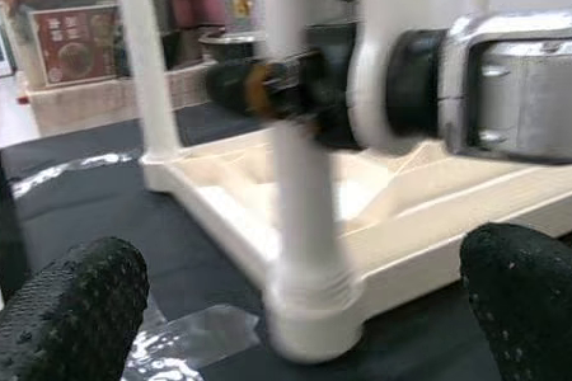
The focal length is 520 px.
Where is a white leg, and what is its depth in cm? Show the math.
Pixel: (162, 145)
Edges: (129, 47), (160, 42)
Size in pixels = √((160 − 129)² + (47 − 42)²) = 31 px
Actual size ≈ 2.9 cm
Depth = focal length × actual size / size in pixels = 520 × 2.9 / 31 = 48.6 cm
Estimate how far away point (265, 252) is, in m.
0.345
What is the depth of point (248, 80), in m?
0.240
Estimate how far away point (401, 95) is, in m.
0.201
